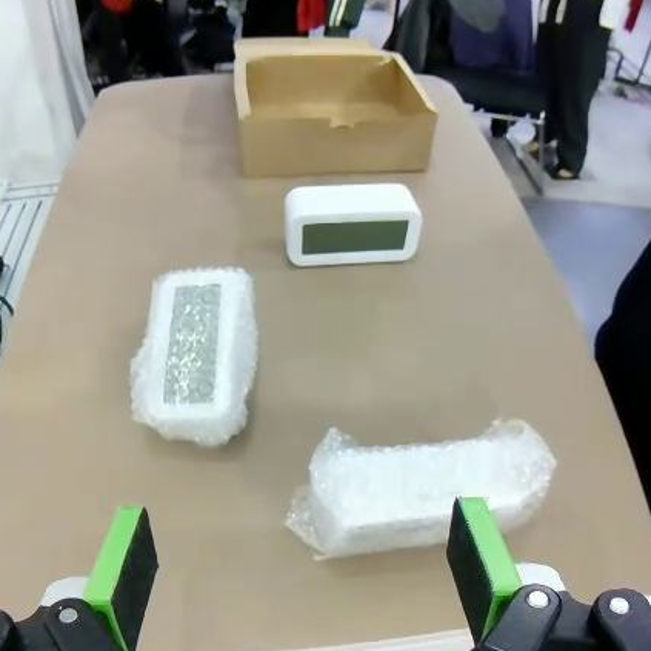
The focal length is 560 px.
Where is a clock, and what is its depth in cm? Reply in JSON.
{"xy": [339, 223], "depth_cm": 53.8}
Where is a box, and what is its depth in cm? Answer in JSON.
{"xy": [370, 126], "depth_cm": 62.9}
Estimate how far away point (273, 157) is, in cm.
65.7
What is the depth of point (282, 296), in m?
0.558
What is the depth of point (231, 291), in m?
0.465
